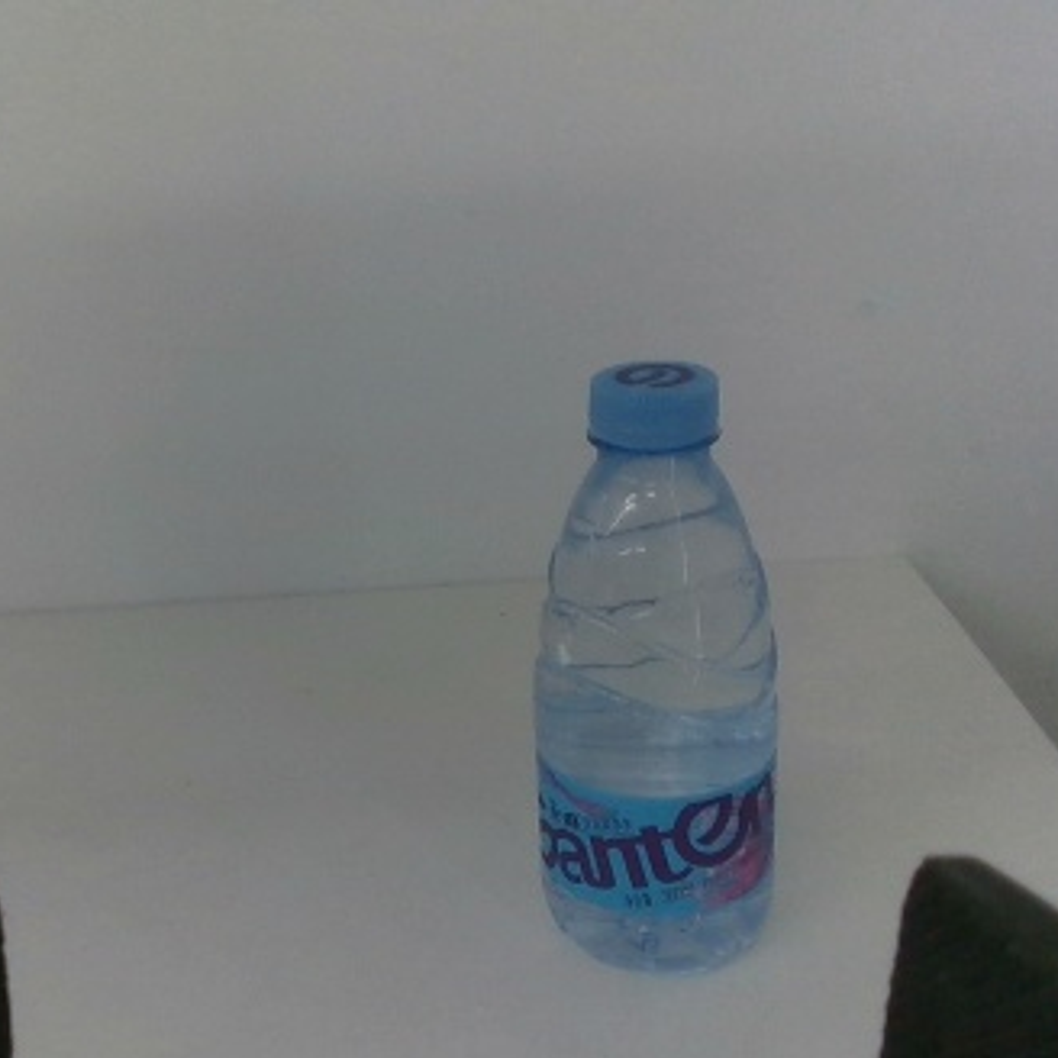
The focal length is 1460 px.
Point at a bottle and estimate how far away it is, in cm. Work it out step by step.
Location: (662, 656)
Edges: (537, 666), (775, 666)
Span in pixels = 775 - 537 = 238 px
True span ≈ 6.2 cm
Distance from the camera = focal length · true span / span in pixels = 1460 · 6.2 / 238 = 38.0 cm
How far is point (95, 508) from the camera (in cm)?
65.5
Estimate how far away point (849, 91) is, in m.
0.573
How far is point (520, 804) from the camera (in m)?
0.497
